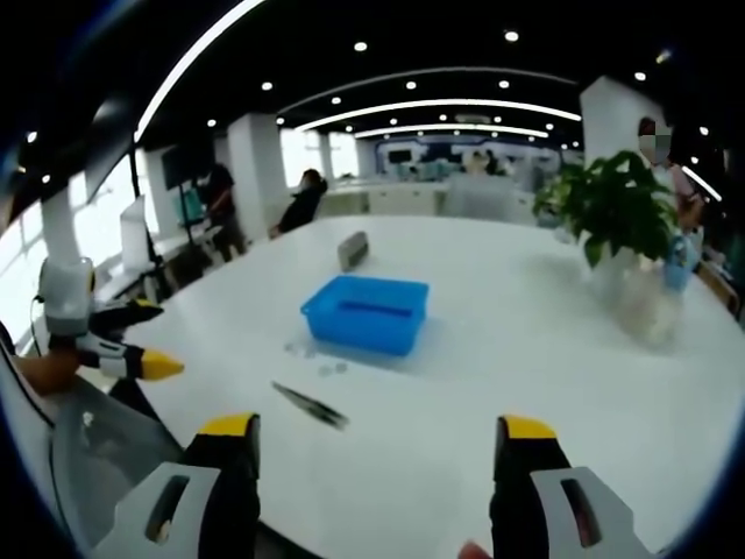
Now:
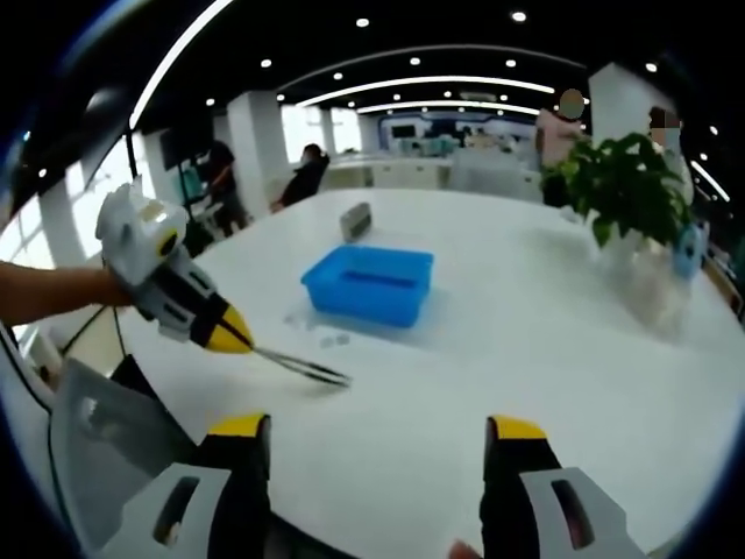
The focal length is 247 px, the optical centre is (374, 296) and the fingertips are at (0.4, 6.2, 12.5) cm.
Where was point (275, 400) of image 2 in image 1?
[273, 423]
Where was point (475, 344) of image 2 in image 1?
[469, 369]
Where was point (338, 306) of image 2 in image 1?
[336, 336]
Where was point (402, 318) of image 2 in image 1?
[398, 347]
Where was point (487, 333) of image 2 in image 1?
[481, 358]
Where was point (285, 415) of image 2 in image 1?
[285, 439]
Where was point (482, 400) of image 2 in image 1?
[477, 421]
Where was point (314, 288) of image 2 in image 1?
[313, 317]
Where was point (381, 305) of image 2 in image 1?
[378, 335]
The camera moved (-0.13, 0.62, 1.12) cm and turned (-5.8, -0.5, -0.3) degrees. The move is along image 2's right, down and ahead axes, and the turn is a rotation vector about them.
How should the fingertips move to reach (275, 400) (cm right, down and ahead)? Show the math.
In image 1: (273, 423)
Lens distortion: too large to triangulate
Depth ≈ 24.2 cm
Right of the camera ≈ -11.1 cm
Down from the camera ≈ 11.5 cm
Offset = (right, down, depth) - fingertips = (-11.1, 11.5, 24.2) - (0.4, 6.2, 12.5) = (-11.5, 5.3, 11.7) cm
Between the fingers? no
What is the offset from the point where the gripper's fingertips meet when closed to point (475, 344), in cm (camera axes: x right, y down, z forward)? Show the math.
In image 1: (469, 369)
Lens distortion: small
With the camera's turn undone = (469, 369) rotated by (5.8, 0.5, 0.3) degrees = (469, 343)
Shift in x = 469 - 475 = -6 px, too small to triangulate
Depth ≈ 28.5 cm
Right of the camera ≈ 12.5 cm
Down from the camera ≈ 5.9 cm
Offset = (right, down, depth) - fingertips = (12.5, 5.9, 28.5) - (0.4, 6.2, 12.5) = (12.1, -0.3, 16.0) cm
Between the fingers? no
